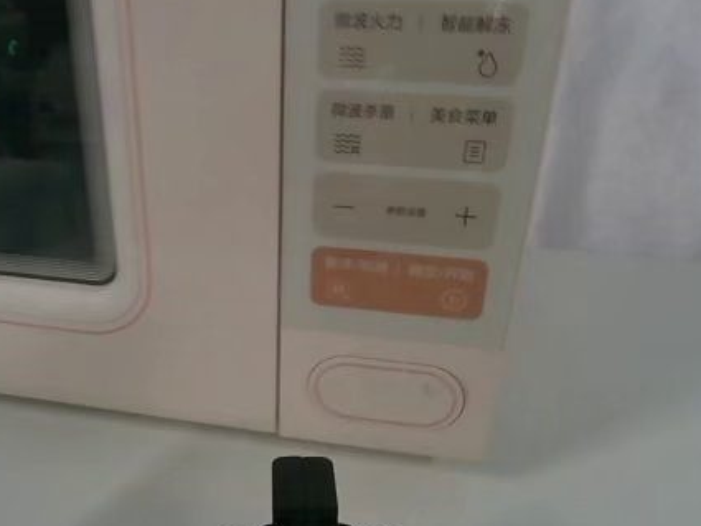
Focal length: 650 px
- the wide pill-shaped button located at (386,391) depth (from camera): 24.1 cm
- longest extent of the wide pill-shaped button located at (386,391): 5.7 cm
